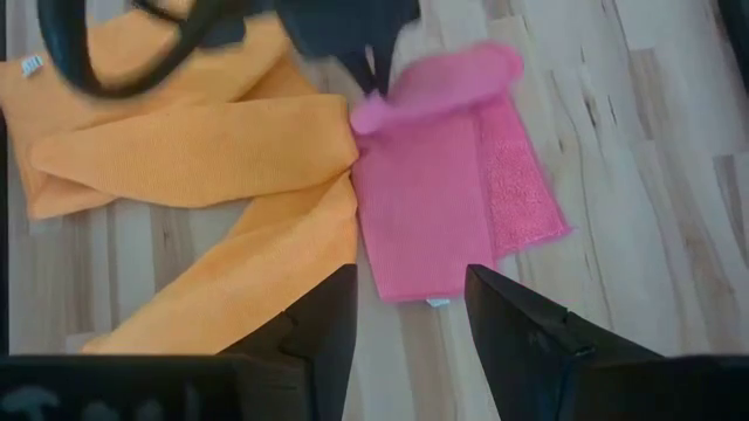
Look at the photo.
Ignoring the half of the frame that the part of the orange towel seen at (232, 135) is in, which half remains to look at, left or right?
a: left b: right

b

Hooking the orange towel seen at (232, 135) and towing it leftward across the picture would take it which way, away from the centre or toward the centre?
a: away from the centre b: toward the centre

a

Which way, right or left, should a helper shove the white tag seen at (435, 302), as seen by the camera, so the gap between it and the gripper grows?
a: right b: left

a

